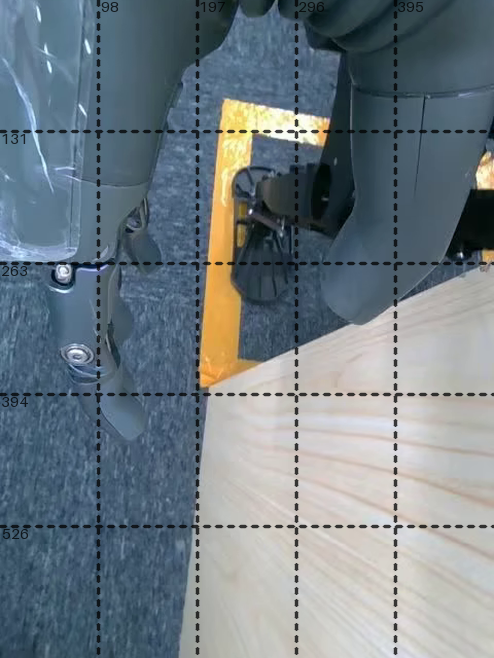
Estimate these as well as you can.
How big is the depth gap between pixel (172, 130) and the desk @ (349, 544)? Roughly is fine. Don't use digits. Twenty-one inches.
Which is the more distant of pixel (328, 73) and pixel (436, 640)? Pixel (328, 73).
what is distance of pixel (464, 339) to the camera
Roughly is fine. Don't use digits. Five inches.
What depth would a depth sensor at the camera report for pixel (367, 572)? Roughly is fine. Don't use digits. Seven inches.
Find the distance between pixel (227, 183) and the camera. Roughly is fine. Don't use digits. Twenty-nine inches.
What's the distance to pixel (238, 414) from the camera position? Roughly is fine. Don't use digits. Seventeen inches.
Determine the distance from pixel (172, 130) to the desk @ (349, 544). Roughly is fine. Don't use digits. Twenty-eight inches.
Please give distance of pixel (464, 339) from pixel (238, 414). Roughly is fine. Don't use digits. Thirteen inches.
